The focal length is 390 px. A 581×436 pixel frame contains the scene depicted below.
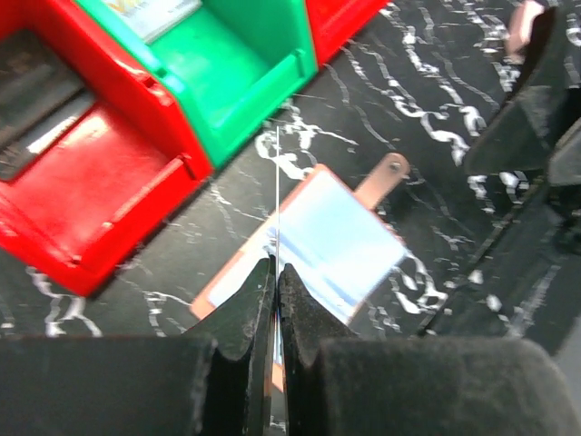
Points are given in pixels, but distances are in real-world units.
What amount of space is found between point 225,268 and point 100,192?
10.6 centimetres

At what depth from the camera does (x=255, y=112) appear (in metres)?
0.289

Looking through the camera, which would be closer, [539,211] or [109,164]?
[109,164]

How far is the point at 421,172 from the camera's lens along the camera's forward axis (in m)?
0.372

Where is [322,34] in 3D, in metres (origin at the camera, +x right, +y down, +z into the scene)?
(0.025, -0.144, 0.307)

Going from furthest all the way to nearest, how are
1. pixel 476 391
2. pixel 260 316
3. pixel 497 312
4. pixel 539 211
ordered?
pixel 539 211, pixel 497 312, pixel 260 316, pixel 476 391

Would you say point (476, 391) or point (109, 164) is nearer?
point (476, 391)

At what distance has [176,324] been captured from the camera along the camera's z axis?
27.9 cm

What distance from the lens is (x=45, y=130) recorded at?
0.884 feet

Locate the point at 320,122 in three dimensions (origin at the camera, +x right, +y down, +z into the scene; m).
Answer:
(0.027, -0.084, 0.348)

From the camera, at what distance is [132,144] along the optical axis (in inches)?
11.43

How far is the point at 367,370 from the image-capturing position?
32 millimetres

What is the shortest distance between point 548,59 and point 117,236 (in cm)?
28.9

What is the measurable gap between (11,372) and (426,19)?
46.7 centimetres

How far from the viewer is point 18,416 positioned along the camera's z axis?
2.9cm

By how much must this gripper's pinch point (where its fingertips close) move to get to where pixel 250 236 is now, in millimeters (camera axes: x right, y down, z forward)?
(-26, -4, 160)

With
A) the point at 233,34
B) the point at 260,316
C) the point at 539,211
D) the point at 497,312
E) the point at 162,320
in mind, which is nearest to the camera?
the point at 260,316

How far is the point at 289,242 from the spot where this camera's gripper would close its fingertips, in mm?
159

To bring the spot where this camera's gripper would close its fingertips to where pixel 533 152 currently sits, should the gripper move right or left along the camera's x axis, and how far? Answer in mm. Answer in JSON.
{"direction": "right", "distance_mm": 161}

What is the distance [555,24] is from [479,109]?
0.562 feet

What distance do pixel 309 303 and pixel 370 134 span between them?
0.288 meters

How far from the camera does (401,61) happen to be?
1.275 ft

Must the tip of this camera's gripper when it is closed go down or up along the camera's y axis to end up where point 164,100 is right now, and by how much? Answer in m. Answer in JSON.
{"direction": "up", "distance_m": 0.088}

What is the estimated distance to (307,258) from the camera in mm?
310

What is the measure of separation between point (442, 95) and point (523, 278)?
0.651ft

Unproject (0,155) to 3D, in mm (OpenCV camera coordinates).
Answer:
(-194, -42, 256)
